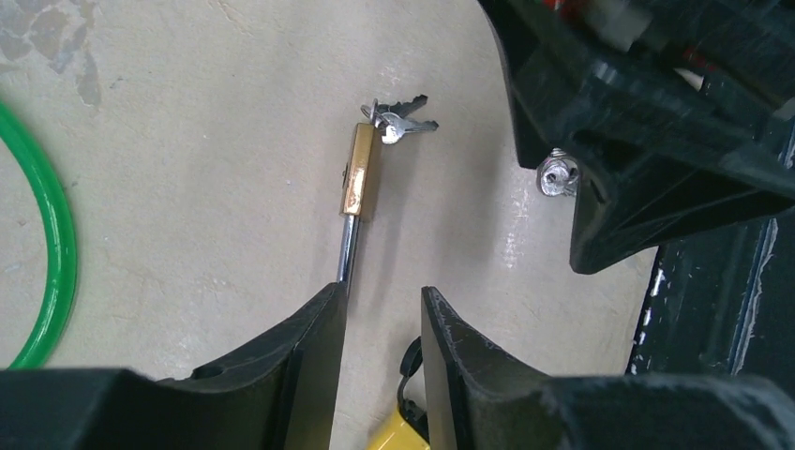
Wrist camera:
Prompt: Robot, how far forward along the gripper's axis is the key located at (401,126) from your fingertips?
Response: Approximately 13.3 cm

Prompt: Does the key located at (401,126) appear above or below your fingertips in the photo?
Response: Above

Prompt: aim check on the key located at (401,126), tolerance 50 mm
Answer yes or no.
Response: Yes

